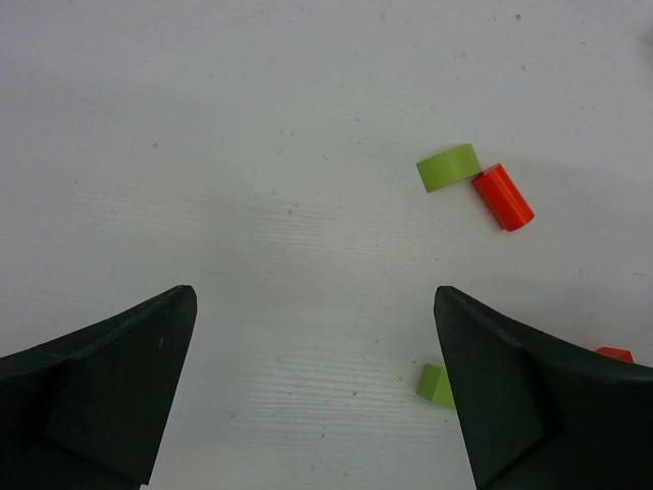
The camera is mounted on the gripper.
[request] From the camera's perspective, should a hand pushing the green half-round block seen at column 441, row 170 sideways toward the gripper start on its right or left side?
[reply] right
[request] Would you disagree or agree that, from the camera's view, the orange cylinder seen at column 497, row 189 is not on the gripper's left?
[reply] agree
